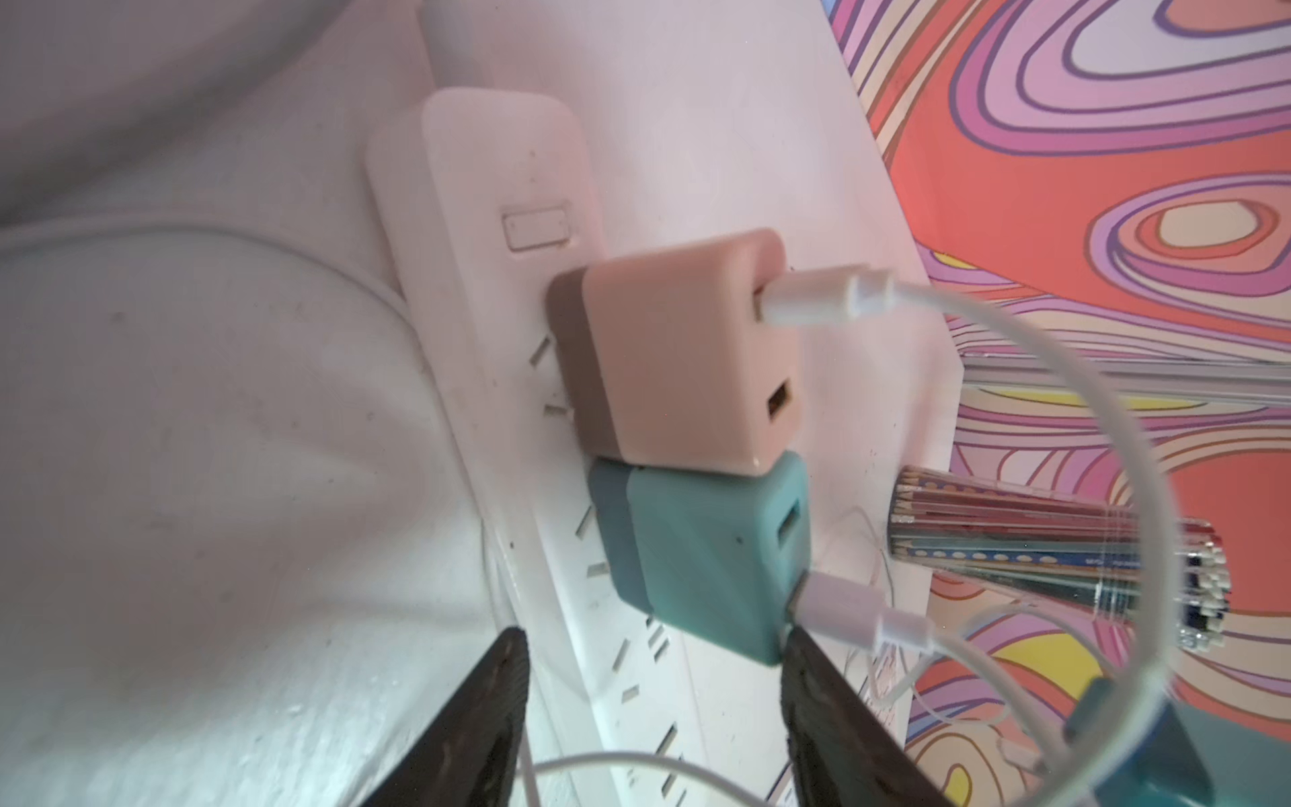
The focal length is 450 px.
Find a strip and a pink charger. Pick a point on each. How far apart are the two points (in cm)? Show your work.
Strip: at (488, 278), depth: about 9.1 cm
Pink charger: at (684, 357), depth: about 8.2 cm
Offset across the image: about 4.2 cm
Depth offset = 9.1 - 8.2 = 0.9 cm
Straight-line distance = sqrt(offset across the image^2 + depth offset^2) = sqrt(4.2^2 + 0.9^2) = 4.3 cm
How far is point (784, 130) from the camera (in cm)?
21.7
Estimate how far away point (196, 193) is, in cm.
7.7
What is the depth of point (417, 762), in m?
0.06
